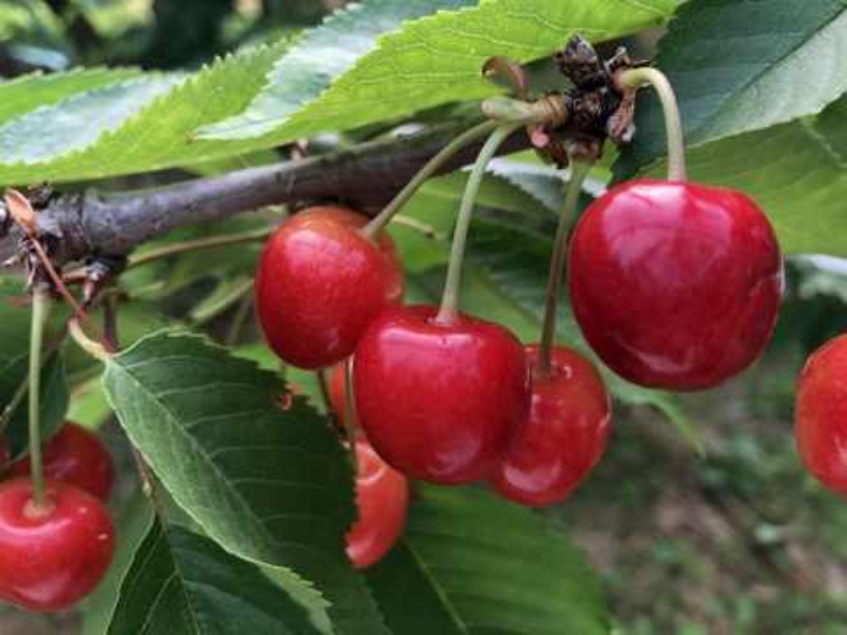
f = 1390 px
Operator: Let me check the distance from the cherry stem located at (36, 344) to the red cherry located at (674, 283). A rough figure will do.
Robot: approx 9 cm
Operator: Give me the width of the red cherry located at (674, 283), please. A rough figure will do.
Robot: I'd estimate 2 cm.
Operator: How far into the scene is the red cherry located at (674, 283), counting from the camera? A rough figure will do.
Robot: That's 15 cm.
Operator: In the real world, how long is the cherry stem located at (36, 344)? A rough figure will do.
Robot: Looks like 3 cm.
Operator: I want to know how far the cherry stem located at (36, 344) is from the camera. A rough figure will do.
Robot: Roughly 20 cm from the viewpoint.
